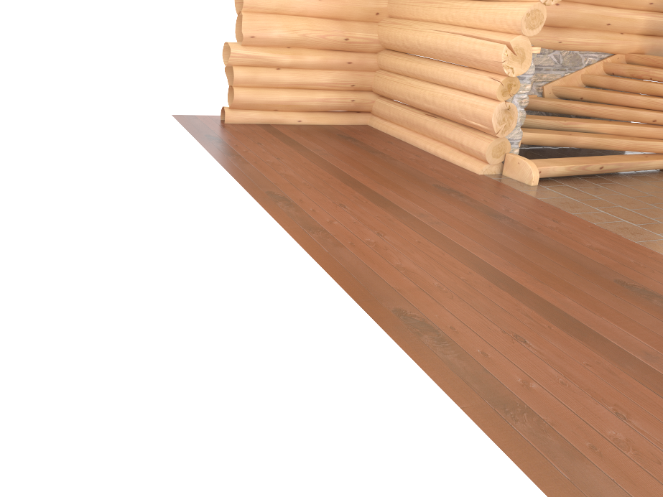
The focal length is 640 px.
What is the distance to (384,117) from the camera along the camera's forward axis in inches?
390

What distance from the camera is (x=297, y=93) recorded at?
31.7 ft

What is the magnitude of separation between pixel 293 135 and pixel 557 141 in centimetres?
356

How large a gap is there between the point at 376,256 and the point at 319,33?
547 centimetres

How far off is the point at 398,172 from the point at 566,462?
5.03 metres

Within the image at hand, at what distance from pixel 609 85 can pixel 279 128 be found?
15.9ft

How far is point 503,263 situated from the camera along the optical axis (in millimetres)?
4986

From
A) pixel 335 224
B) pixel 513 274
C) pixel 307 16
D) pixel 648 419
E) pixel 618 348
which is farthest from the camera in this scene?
pixel 307 16

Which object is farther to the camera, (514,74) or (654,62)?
(654,62)

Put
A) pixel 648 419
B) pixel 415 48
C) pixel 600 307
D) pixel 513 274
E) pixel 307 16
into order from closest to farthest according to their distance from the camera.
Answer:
pixel 648 419 < pixel 600 307 < pixel 513 274 < pixel 415 48 < pixel 307 16

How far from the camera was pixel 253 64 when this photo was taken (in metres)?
9.28

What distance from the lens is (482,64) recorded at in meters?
7.56

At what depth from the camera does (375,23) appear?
9.79m

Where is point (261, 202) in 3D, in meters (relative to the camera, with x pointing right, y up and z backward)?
(-0.65, 0.43, -6.00)

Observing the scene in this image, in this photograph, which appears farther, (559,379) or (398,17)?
(398,17)

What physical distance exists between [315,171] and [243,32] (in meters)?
2.93

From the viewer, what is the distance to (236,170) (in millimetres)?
6986

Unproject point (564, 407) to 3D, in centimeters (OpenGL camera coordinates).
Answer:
(118, -80, -319)

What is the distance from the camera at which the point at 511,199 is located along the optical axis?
6.78 metres

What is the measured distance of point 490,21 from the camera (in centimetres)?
751

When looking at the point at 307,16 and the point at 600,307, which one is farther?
the point at 307,16

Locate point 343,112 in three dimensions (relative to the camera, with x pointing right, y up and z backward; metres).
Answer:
(0.20, 2.17, -10.17)

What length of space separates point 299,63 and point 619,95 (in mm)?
4610
